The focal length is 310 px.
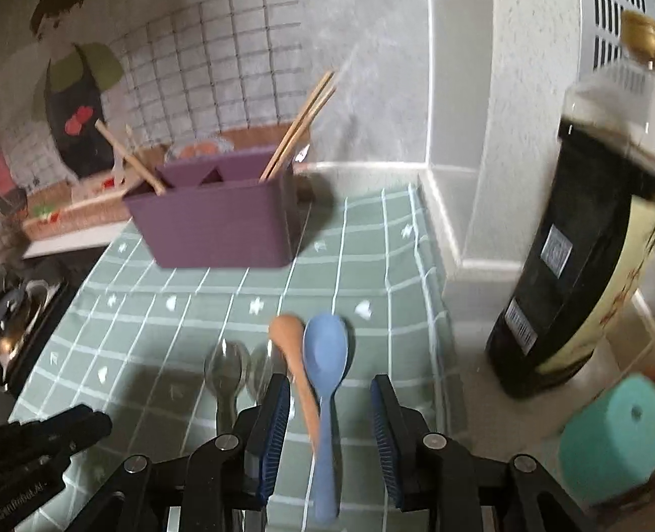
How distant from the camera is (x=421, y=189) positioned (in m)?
0.352

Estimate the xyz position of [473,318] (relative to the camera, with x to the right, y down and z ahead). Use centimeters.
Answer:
(12.8, 4.3, 24.8)

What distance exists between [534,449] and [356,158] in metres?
0.372

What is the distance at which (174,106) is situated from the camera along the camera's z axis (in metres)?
0.353

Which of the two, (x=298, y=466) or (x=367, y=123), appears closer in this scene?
(x=298, y=466)

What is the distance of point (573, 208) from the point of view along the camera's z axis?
11.8 centimetres

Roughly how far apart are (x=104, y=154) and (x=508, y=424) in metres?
0.637

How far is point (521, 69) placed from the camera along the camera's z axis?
0.428 ft

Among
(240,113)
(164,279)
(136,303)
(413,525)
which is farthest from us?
(240,113)

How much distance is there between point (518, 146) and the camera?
16.4 centimetres

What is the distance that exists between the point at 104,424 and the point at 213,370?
106 mm

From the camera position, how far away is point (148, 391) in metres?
0.221

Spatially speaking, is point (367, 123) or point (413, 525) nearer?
point (413, 525)

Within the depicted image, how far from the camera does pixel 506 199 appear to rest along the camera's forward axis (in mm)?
191

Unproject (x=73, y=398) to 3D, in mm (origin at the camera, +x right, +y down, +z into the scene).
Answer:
(-259, 123, 212)

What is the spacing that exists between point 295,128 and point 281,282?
157 millimetres

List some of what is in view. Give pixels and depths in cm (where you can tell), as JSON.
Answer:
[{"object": "checked cloth", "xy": [381, 283], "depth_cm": 29.0}, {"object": "blue spoon", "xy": [326, 364], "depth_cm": 22.4}, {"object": "bottle", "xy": [597, 243]}, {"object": "purple holder", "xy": [220, 223], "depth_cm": 29.2}, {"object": "tan spoon", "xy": [296, 359], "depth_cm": 23.1}]

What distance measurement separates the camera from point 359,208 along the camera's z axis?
1.268 feet
